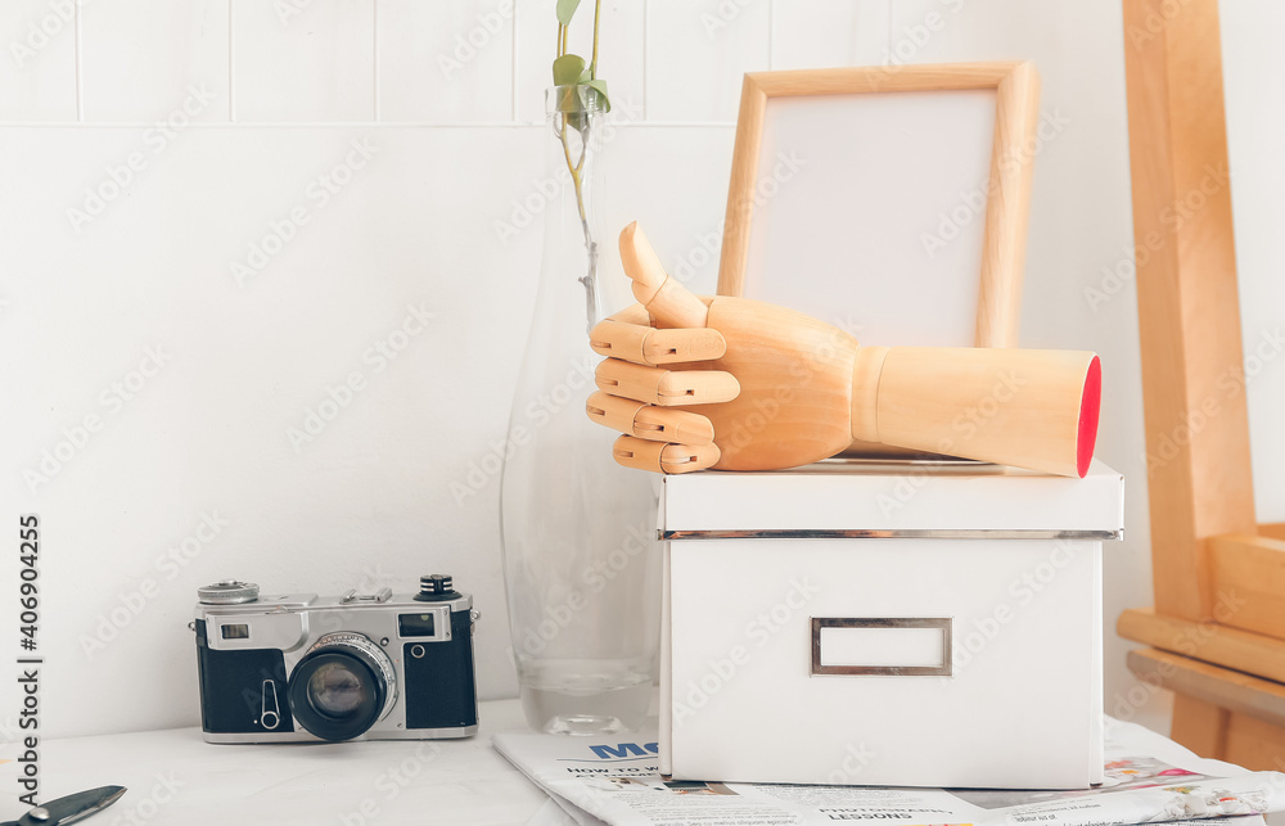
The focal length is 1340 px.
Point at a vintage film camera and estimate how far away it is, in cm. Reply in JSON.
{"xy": [334, 664], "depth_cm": 68.0}
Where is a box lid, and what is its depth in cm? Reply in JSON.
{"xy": [895, 502], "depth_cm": 60.5}
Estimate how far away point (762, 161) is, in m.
0.729
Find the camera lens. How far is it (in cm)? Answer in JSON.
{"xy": [342, 686], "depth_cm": 68.1}
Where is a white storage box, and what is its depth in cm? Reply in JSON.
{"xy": [884, 623], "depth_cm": 61.2}
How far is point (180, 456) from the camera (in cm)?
78.5
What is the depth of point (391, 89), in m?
0.796
